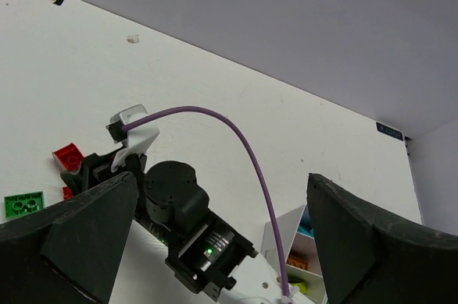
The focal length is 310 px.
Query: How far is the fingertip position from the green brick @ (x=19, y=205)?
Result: about 42.7 centimeters
